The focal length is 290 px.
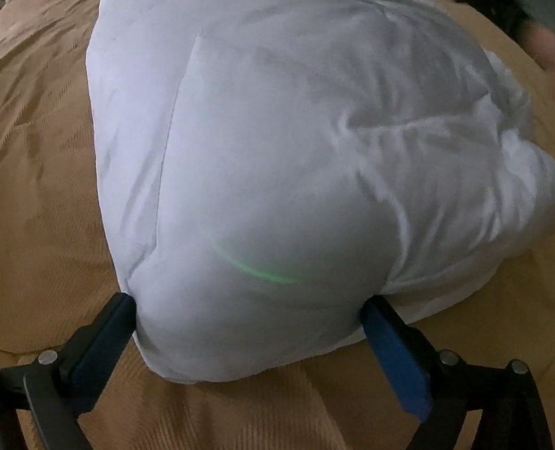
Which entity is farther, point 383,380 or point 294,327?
point 383,380

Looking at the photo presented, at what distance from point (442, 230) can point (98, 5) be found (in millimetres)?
519

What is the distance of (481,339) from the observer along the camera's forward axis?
0.14 m

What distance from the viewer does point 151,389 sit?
0.362 ft

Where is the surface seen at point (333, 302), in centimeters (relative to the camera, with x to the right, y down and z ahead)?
(1.8, 2.5, 9.0)

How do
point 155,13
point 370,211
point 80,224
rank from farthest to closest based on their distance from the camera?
point 80,224 → point 155,13 → point 370,211

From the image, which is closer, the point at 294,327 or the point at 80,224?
the point at 294,327

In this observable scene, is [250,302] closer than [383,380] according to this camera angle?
Yes

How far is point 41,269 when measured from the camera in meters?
0.12

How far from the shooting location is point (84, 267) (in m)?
0.13

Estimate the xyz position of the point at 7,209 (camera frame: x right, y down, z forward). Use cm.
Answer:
(-19.0, -0.9, 13.5)

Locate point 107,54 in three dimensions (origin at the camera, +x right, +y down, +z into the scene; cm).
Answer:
(-8.5, -8.7, 10.8)

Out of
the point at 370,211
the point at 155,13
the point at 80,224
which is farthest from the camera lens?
the point at 80,224

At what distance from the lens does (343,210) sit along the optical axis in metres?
0.08

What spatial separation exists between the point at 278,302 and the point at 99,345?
2.26 inches

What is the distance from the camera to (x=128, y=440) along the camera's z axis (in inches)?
3.75

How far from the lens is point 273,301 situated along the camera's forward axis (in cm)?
8.2

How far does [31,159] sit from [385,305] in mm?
245

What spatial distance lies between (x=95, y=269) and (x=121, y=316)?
2.46 inches

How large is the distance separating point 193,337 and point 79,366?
3.8cm

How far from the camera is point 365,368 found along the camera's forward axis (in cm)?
12.9

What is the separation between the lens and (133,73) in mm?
95

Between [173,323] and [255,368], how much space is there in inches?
1.54
